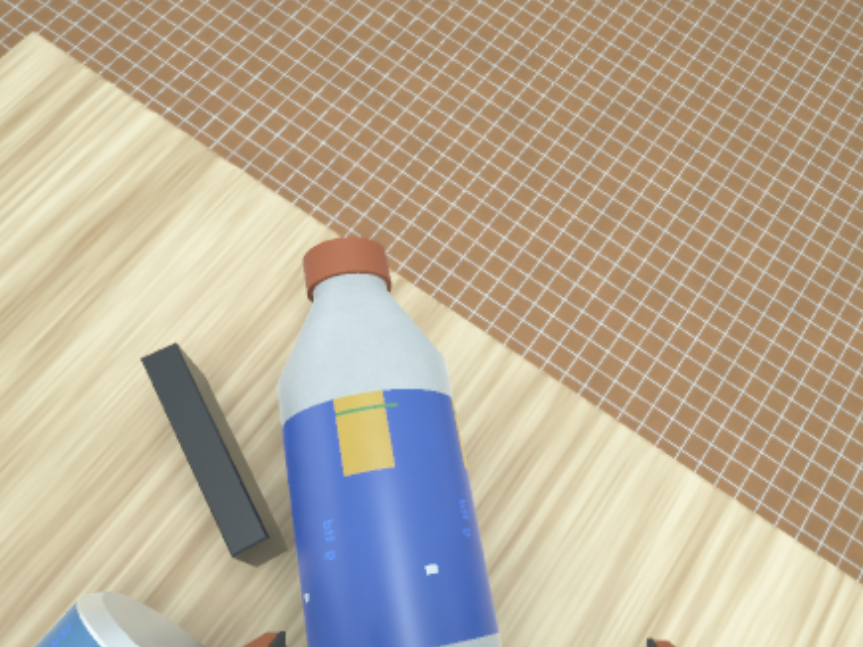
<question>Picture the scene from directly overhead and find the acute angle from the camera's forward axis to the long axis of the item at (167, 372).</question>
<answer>Roughly 29 degrees.</answer>
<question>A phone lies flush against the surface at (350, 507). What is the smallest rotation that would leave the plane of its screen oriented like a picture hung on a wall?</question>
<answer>Roughly 72 degrees.</answer>
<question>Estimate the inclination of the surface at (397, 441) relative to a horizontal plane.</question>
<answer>Roughly 16 degrees.</answer>
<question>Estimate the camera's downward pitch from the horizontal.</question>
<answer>Roughly 67 degrees.</answer>
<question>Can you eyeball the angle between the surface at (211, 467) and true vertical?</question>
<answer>Roughly 90 degrees.</answer>
